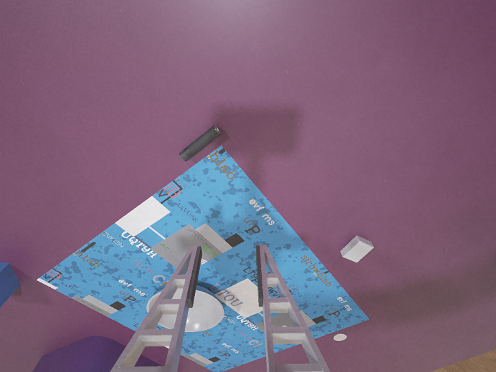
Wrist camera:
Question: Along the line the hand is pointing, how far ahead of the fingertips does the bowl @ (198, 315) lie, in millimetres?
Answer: 94 millimetres.

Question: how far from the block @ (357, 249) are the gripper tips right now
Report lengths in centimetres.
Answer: 20.6 centimetres.

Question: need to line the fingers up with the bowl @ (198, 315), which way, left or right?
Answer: Left.

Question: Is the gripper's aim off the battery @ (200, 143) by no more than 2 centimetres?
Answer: No.

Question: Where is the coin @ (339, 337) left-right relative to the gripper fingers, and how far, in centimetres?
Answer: 17.5 centimetres to the right.

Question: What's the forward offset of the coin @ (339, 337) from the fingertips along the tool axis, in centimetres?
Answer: 9.8 centimetres.

